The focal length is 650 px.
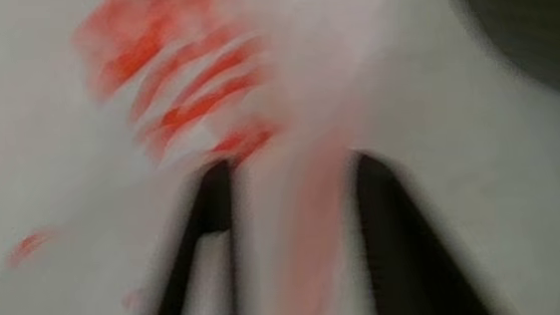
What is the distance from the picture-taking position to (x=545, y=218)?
0.35 m

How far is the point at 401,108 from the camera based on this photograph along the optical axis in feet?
1.07

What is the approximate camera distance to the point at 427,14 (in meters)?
0.32

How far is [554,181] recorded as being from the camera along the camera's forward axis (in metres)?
0.34

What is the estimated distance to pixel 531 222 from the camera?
348mm

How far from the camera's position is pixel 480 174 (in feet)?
1.11

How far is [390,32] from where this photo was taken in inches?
12.41
